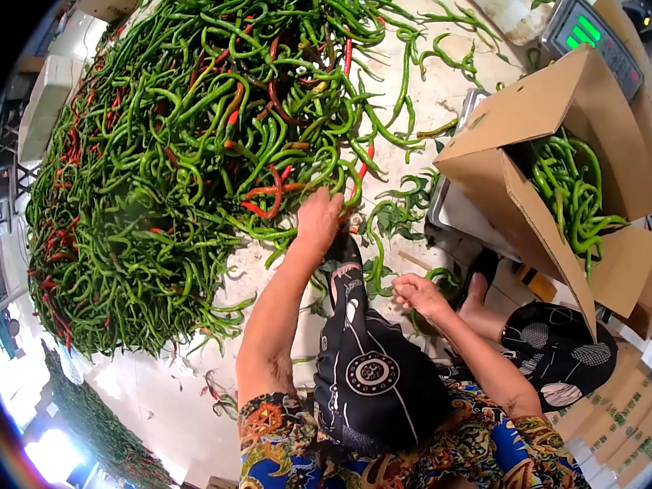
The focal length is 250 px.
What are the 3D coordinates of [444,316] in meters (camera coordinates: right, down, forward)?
(0.201, 0.125, 0.382)

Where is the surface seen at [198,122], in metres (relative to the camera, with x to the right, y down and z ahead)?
(-0.266, -0.246, 0.419)

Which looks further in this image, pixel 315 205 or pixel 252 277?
pixel 252 277

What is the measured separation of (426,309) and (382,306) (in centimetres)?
22.1

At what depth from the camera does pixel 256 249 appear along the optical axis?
2.009 ft

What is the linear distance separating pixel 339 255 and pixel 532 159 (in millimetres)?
432

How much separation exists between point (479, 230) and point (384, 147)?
28.0 cm

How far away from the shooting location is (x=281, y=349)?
0.332 metres

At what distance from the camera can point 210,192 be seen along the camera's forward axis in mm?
525

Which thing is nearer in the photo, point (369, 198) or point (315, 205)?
point (315, 205)

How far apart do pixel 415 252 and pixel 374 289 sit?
139mm

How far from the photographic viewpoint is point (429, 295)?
41.2 centimetres

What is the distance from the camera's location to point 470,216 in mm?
459

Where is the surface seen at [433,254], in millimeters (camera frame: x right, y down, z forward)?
(263, 24, 573)

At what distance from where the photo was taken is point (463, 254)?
0.573m

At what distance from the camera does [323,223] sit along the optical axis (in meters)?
0.435

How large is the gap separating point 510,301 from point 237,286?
2.607 feet

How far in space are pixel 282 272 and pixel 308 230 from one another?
0.286ft

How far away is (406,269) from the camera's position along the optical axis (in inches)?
23.21

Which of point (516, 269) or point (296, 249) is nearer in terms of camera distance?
point (296, 249)

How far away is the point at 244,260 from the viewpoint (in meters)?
0.629
